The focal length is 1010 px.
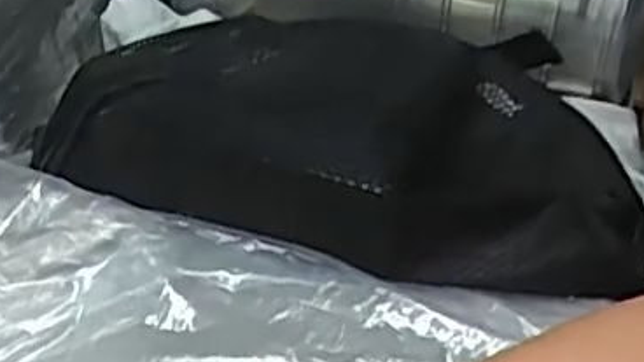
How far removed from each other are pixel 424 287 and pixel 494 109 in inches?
4.18

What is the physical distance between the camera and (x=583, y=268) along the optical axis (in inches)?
17.95

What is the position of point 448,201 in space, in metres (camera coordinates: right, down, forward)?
(0.054, 0.009, 0.444)

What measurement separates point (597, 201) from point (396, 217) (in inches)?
3.46

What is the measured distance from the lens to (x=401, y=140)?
0.463 metres

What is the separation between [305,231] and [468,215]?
72 mm

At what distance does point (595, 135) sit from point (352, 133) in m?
0.146

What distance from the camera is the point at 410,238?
17.69 inches

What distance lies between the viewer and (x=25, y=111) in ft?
1.668

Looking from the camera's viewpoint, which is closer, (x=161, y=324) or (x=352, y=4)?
(x=161, y=324)

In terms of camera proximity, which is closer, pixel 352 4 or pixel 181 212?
pixel 181 212

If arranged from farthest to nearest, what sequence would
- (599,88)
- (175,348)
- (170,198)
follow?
(599,88), (170,198), (175,348)

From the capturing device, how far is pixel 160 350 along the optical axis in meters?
0.429

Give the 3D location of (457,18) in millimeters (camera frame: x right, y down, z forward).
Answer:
(74, -89, 562)

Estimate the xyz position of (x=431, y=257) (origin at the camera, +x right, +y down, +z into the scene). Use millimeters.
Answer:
(48, 34, 452)

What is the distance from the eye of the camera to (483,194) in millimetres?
450

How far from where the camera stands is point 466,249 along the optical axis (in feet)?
1.483

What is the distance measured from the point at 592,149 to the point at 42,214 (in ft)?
0.896

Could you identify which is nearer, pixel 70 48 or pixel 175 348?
pixel 175 348

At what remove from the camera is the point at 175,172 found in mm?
467

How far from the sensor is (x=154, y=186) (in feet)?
1.555

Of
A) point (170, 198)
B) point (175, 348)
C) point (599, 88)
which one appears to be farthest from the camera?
point (599, 88)
